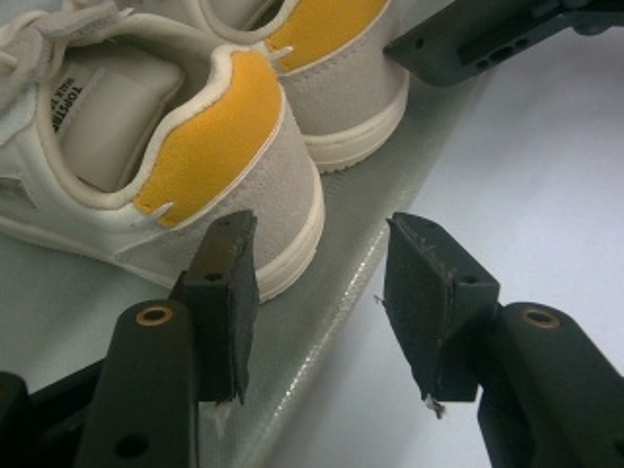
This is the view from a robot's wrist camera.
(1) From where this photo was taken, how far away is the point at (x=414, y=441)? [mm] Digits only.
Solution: 122
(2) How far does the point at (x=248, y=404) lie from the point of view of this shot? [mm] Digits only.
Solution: 123
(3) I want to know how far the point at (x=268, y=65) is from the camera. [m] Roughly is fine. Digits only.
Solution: 0.10
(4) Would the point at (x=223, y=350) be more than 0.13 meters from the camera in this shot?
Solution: No
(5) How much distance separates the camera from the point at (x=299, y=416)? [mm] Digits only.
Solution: 125
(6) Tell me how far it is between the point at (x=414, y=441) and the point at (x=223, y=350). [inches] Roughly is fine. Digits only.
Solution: 3
